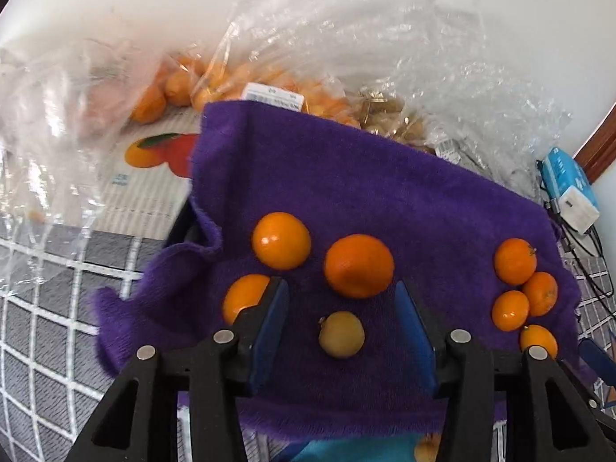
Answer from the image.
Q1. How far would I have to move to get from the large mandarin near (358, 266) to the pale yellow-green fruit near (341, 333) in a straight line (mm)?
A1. approx 39 mm

